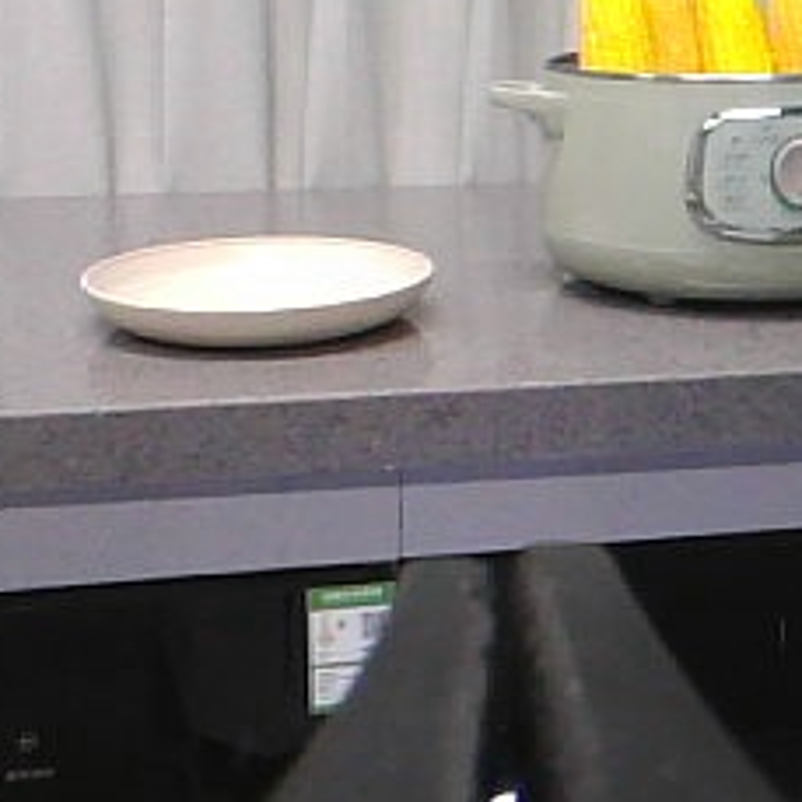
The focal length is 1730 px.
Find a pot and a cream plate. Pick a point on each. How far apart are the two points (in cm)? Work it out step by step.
Pot: pixel (702, 183), depth ≈ 94.1 cm
Cream plate: pixel (260, 271), depth ≈ 104.0 cm
Difference across the image ≈ 25.8 cm
Depth difference = 104.0 - 94.1 = 9.9 cm
Distance = √(difference across the image² + depth difference²) = √(25.8² + 9.9²) = 27.6 cm
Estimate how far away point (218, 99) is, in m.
1.422
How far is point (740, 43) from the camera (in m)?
1.103
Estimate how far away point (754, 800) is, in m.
0.083
